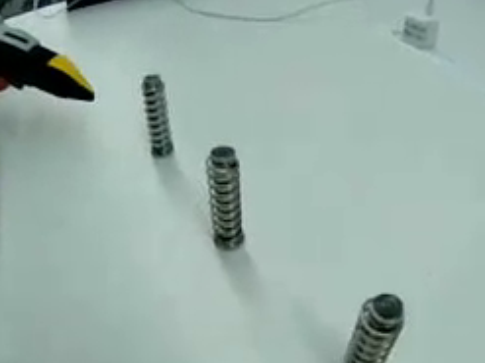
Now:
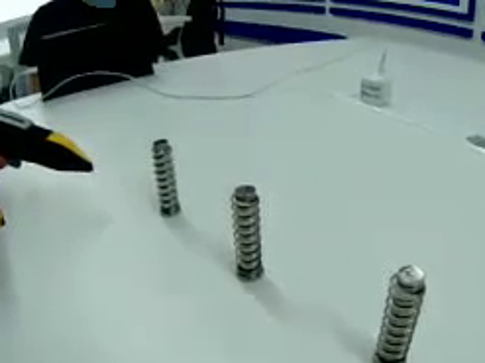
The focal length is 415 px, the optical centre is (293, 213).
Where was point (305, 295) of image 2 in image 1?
[285, 276]
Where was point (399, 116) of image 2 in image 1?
[441, 64]
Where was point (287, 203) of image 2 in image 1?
[293, 155]
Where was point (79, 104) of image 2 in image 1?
[104, 15]
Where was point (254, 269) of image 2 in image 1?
[233, 237]
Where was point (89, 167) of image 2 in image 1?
[90, 96]
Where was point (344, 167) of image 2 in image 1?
[367, 119]
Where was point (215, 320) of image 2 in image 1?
[180, 294]
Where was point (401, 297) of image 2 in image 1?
[372, 331]
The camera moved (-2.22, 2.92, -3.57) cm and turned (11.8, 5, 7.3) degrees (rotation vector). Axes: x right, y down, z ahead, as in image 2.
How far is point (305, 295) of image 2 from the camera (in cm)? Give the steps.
Match in image 1: (285, 276)
Lens distortion: small
Corrected for the turn = (285, 276) rotated by (-11.8, -5, -7.3) degrees = (261, 371)
Shift in y = 371 - 295 = 76 px
Pixels from centre = 371 - 213 = 158 px
Depth = (focal length * move down - pixels from centre * move ahead) / shift = (415 * 2.92 - 158 * (-3.57)) / 76 = (1211.8 - (-564.06)) / 76 = 1775.86 / 76 = 23.4 cm
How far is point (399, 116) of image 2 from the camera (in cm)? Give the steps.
Match in image 1: (441, 64)
Lens distortion: too large to triangulate
Estimated depth ~ 51.8 cm
